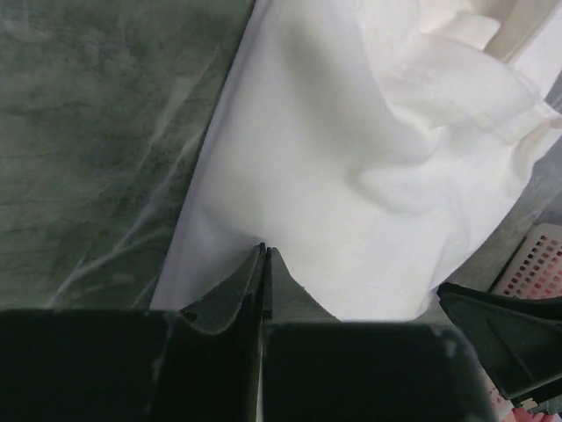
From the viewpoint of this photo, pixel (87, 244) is 117 millimetres away.
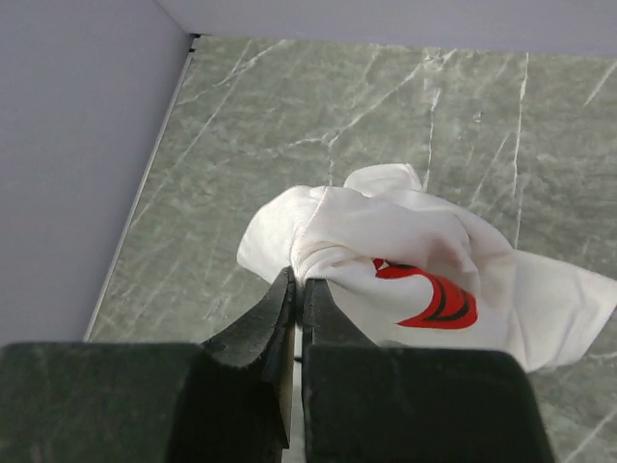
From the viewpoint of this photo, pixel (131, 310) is 615 millimetres away.
